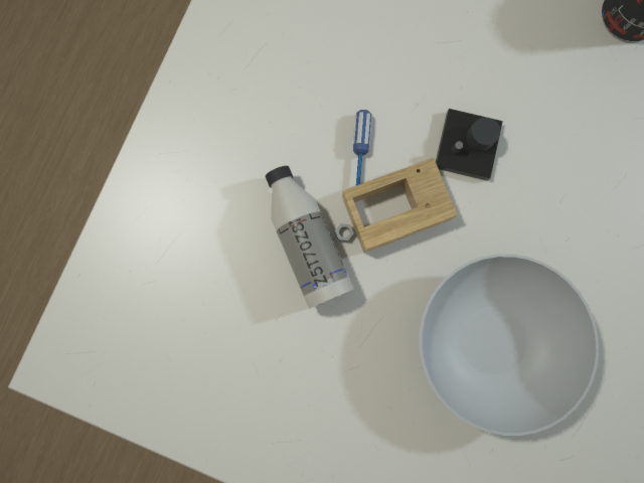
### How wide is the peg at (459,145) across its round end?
approx. 0.9 centimeters

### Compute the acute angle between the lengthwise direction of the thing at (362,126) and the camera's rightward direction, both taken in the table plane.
approx. 85 degrees

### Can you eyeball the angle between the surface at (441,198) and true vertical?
approx. 90 degrees

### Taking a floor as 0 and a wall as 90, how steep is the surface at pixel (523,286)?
approx. 43 degrees

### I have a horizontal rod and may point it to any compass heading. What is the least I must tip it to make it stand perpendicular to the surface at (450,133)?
approx. 89 degrees

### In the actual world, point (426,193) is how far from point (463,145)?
approx. 8.3 centimeters

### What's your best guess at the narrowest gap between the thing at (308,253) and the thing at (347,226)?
approx. 1.2 centimeters

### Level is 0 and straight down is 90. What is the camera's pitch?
approx. 83 degrees

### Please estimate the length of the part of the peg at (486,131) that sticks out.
approx. 2.4 centimeters

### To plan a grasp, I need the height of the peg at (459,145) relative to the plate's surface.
approx. 2.1 centimeters

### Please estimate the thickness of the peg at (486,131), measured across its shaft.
approx. 3.3 centimeters

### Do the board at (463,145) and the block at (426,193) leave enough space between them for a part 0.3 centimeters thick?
yep

